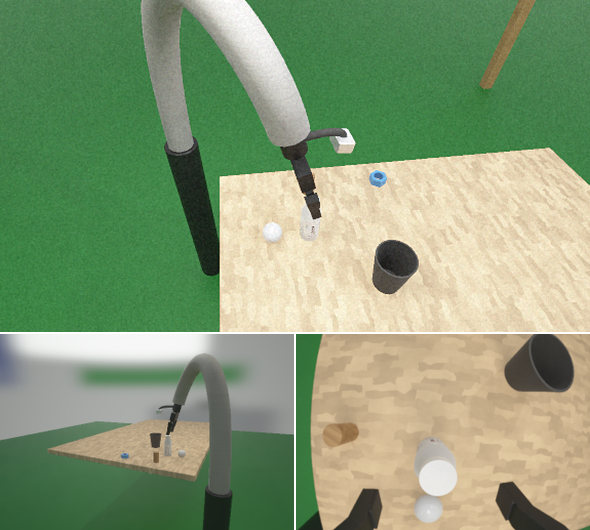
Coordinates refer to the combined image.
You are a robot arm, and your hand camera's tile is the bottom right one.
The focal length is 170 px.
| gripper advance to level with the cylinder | 8.6 centimeters |
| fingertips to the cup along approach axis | 12.0 centimeters |
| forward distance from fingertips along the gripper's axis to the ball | 7.4 centimeters |
